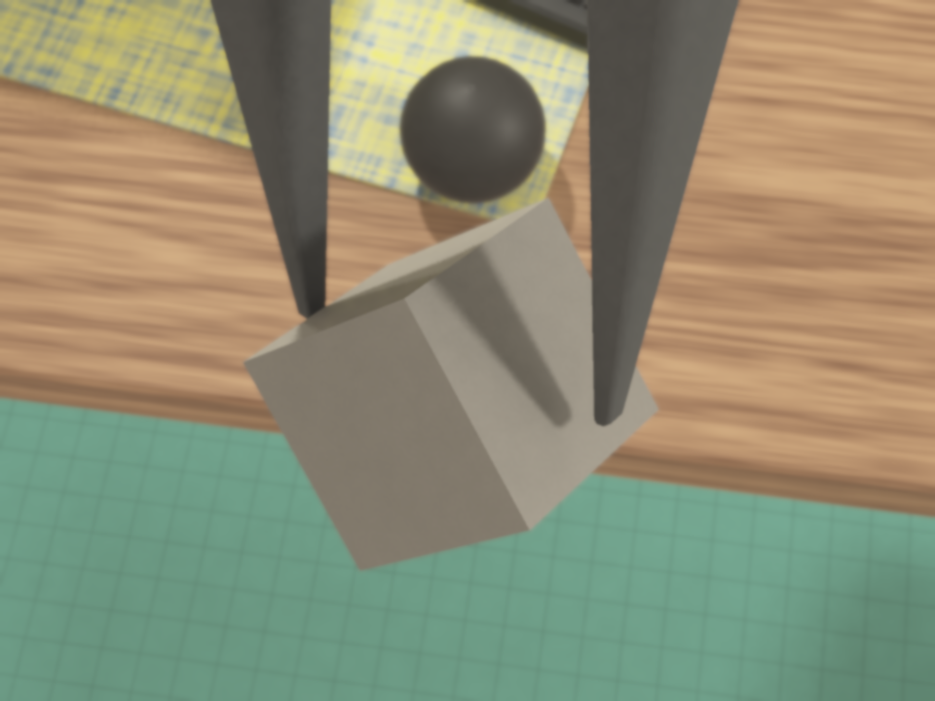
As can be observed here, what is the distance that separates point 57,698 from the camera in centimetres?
139.8

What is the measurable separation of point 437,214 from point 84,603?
826mm

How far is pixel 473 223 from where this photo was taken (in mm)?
703

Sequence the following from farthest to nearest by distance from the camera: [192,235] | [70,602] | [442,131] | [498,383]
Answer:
[70,602]
[192,235]
[442,131]
[498,383]

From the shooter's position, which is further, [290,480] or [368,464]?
[290,480]

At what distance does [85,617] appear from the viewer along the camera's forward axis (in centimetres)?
142.6

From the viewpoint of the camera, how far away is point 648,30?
0.29m

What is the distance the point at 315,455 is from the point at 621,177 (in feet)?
0.31

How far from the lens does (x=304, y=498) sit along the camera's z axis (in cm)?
146.6

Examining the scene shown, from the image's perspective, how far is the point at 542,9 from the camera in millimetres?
728

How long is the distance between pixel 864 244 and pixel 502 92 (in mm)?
156

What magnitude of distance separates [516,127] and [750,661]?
0.83 meters

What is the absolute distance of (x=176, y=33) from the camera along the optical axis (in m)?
0.74

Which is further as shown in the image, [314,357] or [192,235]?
[192,235]

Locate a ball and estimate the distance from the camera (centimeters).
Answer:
(472, 129), 65.7 centimeters

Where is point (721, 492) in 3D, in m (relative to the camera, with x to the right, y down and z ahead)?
(0.208, 0.116, 1.459)

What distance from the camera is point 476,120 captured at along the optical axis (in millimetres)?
657

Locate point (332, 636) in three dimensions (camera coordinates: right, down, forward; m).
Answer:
(-0.107, 0.227, 1.414)
